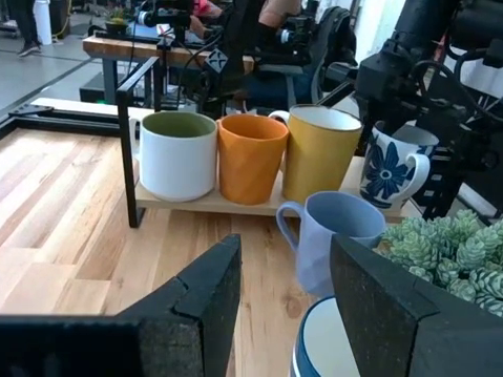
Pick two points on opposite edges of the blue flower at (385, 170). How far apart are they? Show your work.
Actual span ~ 7.7 cm
Edges: (381, 196), (391, 142)
Span in pixels = sqrt((391 - 381)**2 + (196 - 142)**2) = 55 px
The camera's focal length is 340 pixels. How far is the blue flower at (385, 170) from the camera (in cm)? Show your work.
Distance = focal length * actual span / span in pixels = 340 * 7.7 / 55 = 47.6 cm
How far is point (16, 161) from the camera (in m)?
0.549
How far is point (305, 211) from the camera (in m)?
0.364
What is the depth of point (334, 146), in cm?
40.6
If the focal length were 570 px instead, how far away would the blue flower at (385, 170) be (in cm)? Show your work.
Distance = focal length * actual span / span in pixels = 570 * 7.7 / 55 = 79.8 cm
